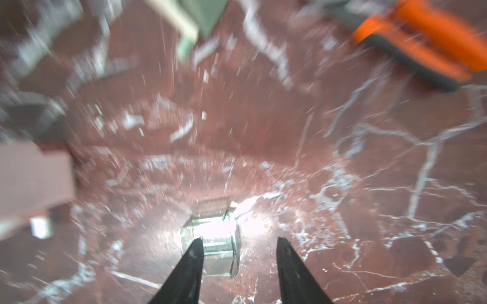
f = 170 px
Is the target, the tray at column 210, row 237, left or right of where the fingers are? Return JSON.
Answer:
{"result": "left"}
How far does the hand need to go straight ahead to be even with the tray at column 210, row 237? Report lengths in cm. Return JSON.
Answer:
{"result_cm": 7.5}
